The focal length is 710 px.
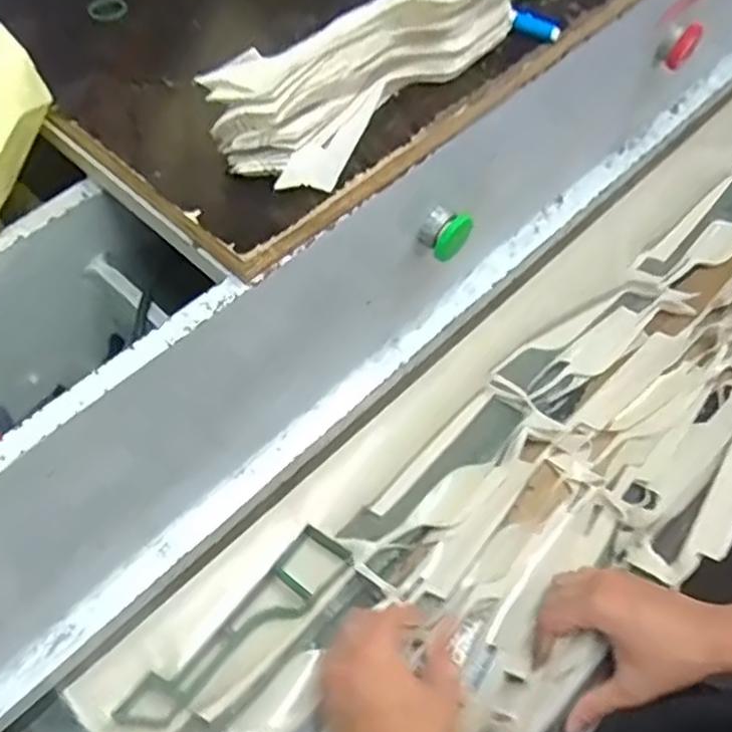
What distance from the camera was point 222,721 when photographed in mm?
522

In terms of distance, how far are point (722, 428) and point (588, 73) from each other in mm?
595

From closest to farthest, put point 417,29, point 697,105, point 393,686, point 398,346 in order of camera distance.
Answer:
point 393,686 < point 417,29 < point 398,346 < point 697,105

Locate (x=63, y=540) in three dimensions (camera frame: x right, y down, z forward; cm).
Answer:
(-27.8, 16.1, 61.8)

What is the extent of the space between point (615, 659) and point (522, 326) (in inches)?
13.30

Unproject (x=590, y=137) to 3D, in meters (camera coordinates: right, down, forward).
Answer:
(0.343, -0.348, 1.165)

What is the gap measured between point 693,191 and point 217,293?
67.4cm

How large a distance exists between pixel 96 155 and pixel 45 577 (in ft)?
1.219

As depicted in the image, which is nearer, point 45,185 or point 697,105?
point 45,185

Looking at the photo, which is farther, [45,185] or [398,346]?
[398,346]

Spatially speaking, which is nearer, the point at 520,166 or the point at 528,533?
the point at 528,533

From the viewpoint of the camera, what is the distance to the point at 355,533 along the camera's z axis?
2.026 feet

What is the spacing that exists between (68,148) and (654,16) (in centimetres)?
73.5

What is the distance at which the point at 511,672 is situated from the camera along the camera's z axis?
545 millimetres

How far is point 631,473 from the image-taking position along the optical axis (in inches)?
25.89

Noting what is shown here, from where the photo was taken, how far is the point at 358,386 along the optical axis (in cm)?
61.6

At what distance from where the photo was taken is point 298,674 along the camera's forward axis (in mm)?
554

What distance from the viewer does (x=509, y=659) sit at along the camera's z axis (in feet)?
1.814

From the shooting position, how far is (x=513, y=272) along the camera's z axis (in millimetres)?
718

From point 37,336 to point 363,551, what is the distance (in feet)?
1.059

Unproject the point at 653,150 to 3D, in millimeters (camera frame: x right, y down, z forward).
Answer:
(299, -223, 798)

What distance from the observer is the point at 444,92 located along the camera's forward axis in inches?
19.34

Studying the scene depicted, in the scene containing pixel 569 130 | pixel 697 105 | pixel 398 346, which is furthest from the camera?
pixel 569 130
